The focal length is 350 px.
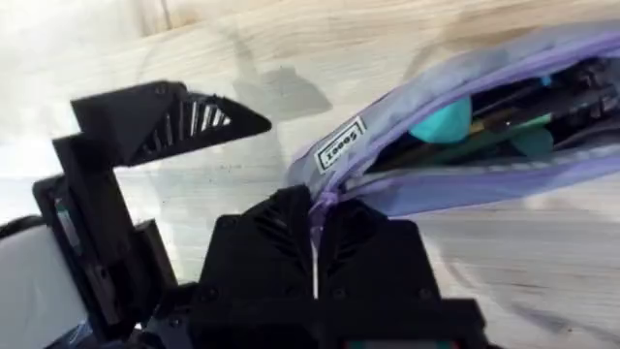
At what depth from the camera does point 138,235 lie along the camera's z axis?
212 mm

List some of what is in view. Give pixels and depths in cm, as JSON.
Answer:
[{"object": "slim green pen", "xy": [484, 142], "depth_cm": 22.3}]

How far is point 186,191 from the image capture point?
0.39 meters

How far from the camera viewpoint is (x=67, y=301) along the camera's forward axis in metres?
0.18

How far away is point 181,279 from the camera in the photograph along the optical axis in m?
0.43

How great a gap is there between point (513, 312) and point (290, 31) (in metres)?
0.29

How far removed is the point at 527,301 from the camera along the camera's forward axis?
0.28 meters

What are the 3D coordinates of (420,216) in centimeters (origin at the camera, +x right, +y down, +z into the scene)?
(8.8, 3.9, 29.4)

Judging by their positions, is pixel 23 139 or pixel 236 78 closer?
pixel 236 78

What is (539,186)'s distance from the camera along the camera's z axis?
0.20 m

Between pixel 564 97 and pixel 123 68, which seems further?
pixel 123 68

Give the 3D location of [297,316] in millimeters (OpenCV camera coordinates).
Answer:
(-5, 40, 97)

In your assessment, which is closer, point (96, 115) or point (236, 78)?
point (96, 115)

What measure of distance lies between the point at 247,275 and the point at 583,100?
215 mm

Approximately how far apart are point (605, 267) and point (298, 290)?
253mm

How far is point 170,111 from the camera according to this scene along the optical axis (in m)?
0.19

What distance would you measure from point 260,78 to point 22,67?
0.34 meters

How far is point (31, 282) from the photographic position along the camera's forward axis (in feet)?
0.56
